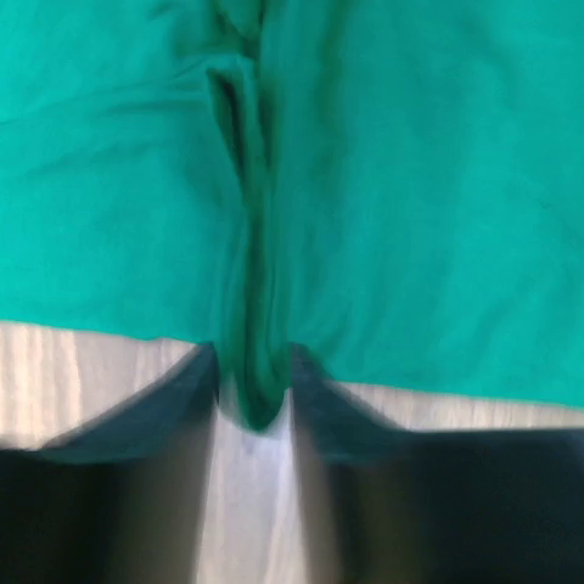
**Checking: how far is the green cloth seen at (x=406, y=187) from my camera right now?**
17.4 centimetres

**Is the green cloth seen at (x=406, y=187) positioned to the left or right of the gripper in this frame?**
Right

